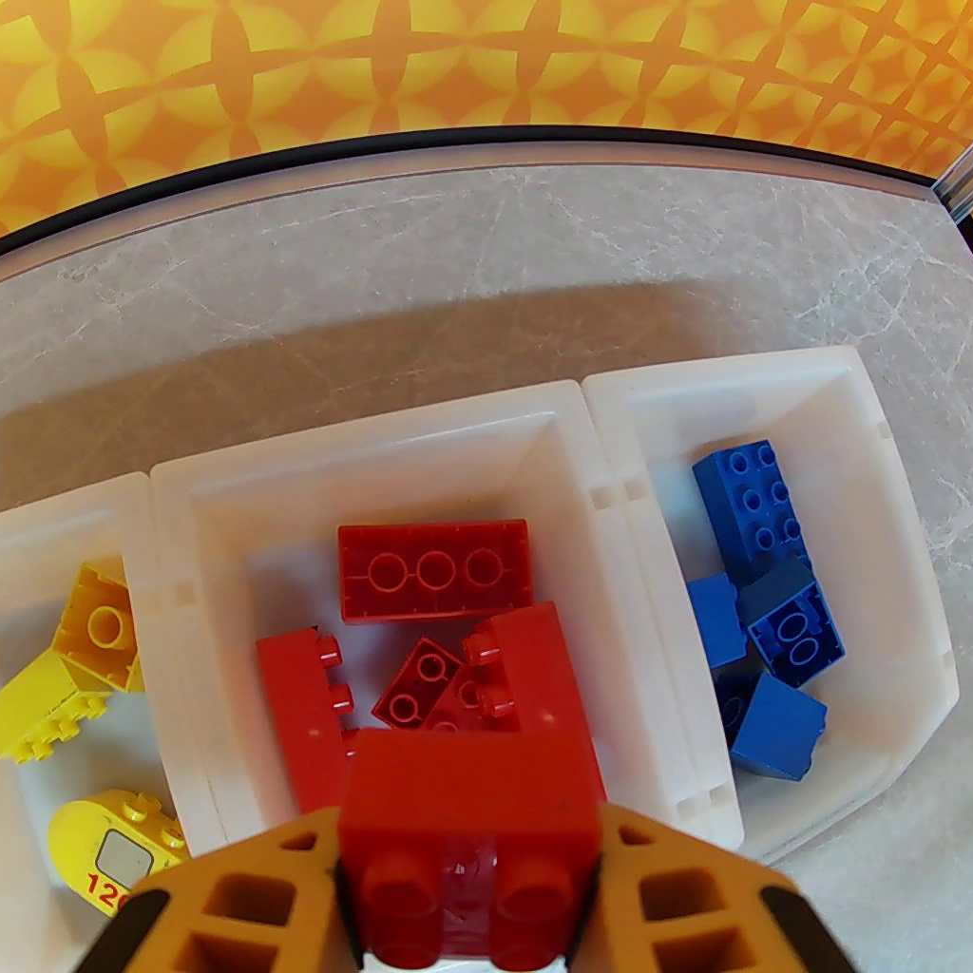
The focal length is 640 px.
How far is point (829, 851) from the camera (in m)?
0.222
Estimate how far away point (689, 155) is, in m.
0.325
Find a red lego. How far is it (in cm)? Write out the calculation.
Pixel: (402, 572)
Endpoints: (340, 574), (529, 567)
Apparent size = sqrt((529 - 340)**2 + (574 - 567)**2) = 189 px
Actual size ~ 6.3 cm
Depth = focal length * actual size / apparent size = 640 * 6.3 / 189 = 21.3 cm
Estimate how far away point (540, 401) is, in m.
0.172
